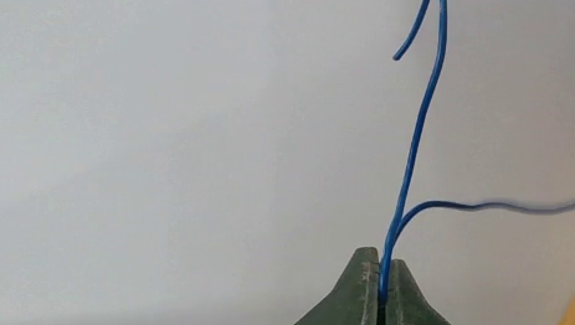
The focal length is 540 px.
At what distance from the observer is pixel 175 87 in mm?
682

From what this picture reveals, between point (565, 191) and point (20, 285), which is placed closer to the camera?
point (20, 285)

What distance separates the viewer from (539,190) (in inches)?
28.64

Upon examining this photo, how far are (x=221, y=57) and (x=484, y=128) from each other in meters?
0.360

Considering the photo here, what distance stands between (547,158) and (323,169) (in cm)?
32.6

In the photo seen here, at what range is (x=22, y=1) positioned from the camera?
66.1 centimetres

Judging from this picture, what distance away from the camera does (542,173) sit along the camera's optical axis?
28.59 inches

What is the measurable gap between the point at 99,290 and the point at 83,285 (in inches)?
0.74

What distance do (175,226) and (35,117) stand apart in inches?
7.72

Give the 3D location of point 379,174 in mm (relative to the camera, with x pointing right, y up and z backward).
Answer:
(123, -16, -708)

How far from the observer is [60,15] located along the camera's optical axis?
2.180ft

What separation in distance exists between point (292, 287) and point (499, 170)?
330mm

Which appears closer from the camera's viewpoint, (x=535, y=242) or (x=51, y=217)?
(x=51, y=217)

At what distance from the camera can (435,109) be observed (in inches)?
27.96

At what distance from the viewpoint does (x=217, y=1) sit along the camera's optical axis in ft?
2.233

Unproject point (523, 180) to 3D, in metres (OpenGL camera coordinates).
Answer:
(0.337, -0.025, -0.725)

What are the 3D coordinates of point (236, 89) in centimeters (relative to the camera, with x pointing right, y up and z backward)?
(-5.9, 8.8, -68.9)

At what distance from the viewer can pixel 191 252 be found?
0.693 m

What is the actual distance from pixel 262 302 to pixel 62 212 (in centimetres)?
25.8

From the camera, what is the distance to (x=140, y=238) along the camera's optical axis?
0.686m
